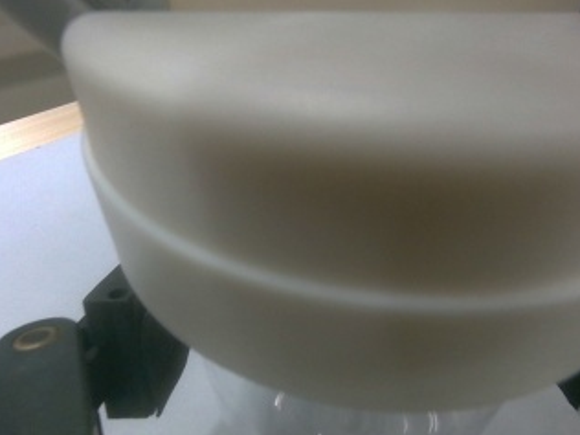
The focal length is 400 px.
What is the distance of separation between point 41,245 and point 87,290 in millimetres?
40

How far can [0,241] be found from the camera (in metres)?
0.183

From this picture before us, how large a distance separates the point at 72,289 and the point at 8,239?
49 mm

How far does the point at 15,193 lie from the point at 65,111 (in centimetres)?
15.6

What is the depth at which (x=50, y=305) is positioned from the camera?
0.155 m

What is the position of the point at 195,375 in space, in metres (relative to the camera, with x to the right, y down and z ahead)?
(-0.029, 0.049, 0.125)

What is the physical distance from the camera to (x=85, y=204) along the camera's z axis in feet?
0.666

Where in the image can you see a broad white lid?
[384, 200]

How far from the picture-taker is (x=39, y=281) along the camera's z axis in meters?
0.164

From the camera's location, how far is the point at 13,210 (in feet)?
0.657

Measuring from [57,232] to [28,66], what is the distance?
1.277 m

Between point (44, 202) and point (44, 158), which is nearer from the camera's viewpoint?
point (44, 202)

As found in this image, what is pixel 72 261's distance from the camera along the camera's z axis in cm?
17.3

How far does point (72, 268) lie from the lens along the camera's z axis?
0.169 meters

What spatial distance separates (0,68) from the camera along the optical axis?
115.0cm

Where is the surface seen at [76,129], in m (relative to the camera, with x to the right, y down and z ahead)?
(-0.164, -0.068, 0.313)
